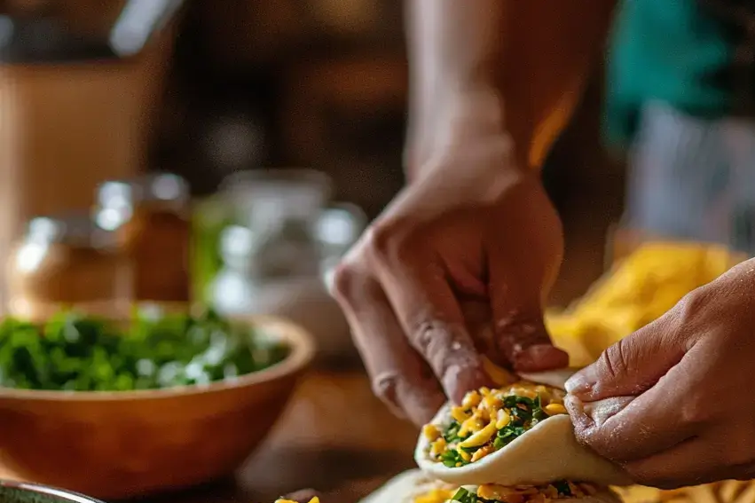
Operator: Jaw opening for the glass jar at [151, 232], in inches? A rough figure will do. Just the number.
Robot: 2
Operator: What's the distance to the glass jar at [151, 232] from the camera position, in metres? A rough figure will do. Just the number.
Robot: 1.17
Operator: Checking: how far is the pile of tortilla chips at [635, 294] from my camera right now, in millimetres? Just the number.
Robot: 1005
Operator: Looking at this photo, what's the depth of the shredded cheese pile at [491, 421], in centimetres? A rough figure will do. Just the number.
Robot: 75
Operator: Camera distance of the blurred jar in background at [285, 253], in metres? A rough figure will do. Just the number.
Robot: 1.12
